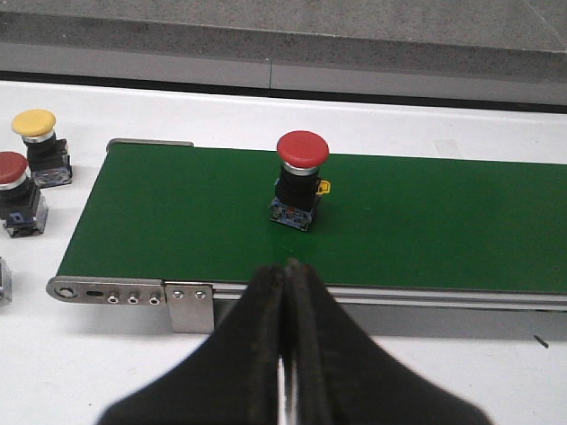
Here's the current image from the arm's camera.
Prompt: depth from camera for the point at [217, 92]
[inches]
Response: about 23.7 in

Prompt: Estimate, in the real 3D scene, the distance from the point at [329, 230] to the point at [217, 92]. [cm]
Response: about 32.9 cm

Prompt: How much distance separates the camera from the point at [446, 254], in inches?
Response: about 13.7 in

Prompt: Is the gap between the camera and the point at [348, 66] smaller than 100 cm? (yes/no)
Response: yes

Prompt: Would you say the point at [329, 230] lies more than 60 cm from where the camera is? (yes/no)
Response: no

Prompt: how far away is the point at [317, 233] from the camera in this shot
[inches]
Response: about 14.0 in

